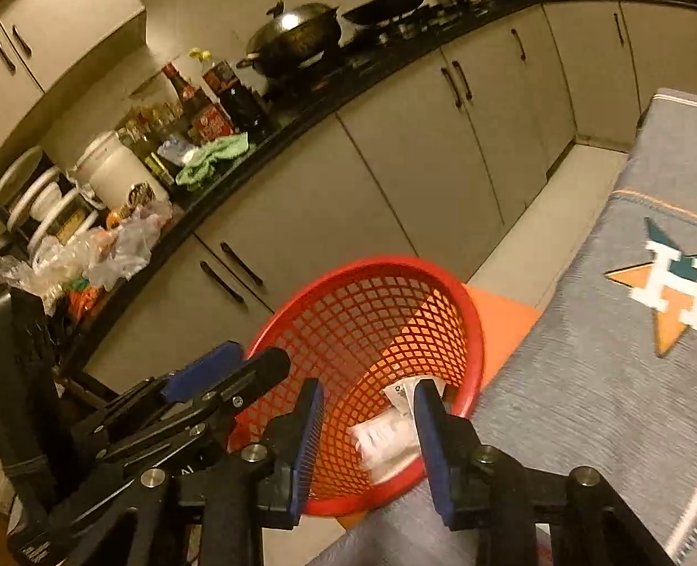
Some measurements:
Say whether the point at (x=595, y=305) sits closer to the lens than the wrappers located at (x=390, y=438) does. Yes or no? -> yes
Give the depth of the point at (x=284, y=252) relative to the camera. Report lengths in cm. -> 73.7 cm
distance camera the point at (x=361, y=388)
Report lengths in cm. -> 36.3 cm
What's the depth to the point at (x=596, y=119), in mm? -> 1123 mm
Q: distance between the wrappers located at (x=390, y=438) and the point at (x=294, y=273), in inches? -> 20.6 in
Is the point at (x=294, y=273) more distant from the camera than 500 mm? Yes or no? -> yes
